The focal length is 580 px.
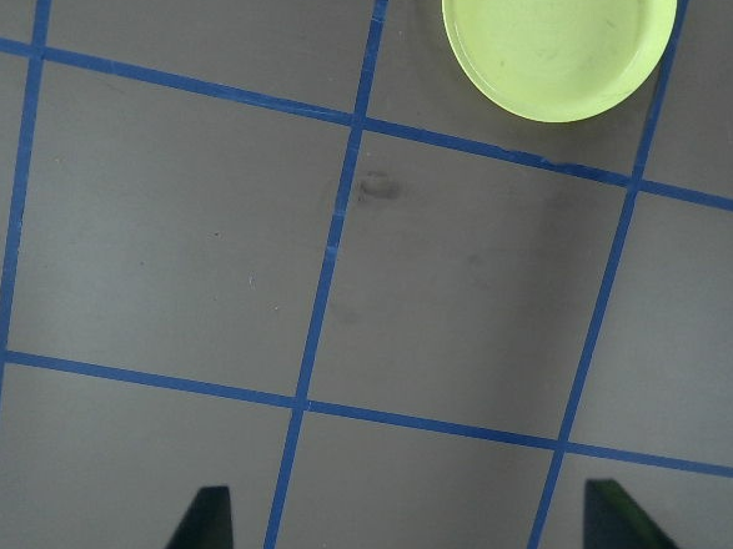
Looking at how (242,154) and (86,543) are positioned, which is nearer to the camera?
(242,154)

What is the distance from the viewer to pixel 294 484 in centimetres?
50.3

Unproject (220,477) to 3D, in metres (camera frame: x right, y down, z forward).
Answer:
(-0.126, 0.175, 0.495)

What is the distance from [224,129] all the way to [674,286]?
0.40 metres

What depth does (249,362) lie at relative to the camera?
1.576ft

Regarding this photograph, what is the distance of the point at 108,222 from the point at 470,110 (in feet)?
0.98

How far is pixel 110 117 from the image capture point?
0.44 meters

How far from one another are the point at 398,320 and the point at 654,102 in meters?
0.28

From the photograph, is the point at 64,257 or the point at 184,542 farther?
the point at 64,257

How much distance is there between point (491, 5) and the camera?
1.467ft

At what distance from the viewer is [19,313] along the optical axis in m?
0.46

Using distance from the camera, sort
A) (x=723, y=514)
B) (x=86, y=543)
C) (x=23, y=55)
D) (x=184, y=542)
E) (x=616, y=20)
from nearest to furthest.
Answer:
(x=184, y=542) < (x=23, y=55) < (x=616, y=20) < (x=86, y=543) < (x=723, y=514)

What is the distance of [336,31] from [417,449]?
0.35 m

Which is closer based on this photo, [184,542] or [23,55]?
[184,542]

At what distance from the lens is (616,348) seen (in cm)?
51.0

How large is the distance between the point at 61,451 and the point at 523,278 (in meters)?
0.41

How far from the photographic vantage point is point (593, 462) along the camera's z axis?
52.6 centimetres

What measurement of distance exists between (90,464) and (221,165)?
275 mm

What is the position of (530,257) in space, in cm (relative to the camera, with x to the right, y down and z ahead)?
(13.8, -1.4, 48.8)

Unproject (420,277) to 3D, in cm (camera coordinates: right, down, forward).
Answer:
(4.5, 0.3, 48.2)

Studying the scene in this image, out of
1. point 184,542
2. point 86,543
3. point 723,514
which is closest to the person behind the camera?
point 184,542

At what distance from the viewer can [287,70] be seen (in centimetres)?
44.4

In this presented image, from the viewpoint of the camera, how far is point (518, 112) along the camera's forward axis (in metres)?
0.45
